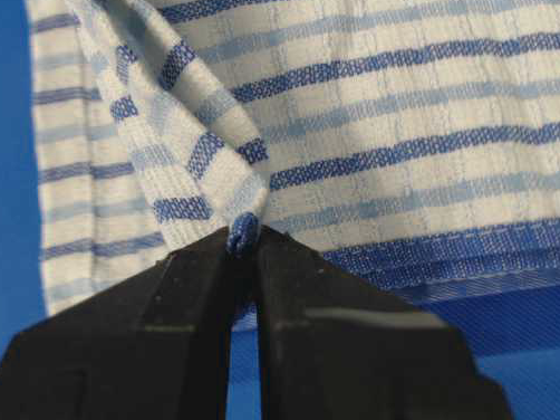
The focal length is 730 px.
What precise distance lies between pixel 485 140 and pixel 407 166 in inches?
0.93

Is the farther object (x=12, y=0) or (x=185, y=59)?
(x=12, y=0)

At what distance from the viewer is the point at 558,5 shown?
22.2 cm

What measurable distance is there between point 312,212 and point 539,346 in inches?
2.87

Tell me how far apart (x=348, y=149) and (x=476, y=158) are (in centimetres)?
3.7

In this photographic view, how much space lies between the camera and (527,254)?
20.6cm

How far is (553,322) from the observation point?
0.674 ft

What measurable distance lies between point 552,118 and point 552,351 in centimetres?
6.7

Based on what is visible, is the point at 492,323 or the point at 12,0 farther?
the point at 12,0

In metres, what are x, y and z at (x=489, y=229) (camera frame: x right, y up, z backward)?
(0.059, -0.006, -0.207)

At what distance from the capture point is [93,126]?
232mm

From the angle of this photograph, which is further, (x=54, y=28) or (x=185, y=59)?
(x=54, y=28)

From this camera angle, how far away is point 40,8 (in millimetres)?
245

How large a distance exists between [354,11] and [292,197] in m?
0.062

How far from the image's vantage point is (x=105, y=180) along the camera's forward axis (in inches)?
8.94

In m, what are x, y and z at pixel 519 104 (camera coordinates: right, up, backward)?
(0.070, 0.031, -0.217)

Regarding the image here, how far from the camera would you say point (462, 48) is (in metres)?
0.221

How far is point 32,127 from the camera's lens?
9.41 inches

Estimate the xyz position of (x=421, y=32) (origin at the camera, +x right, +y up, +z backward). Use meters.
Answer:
(0.043, 0.054, -0.223)

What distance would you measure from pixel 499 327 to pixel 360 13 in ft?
0.336

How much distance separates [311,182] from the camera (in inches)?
8.41
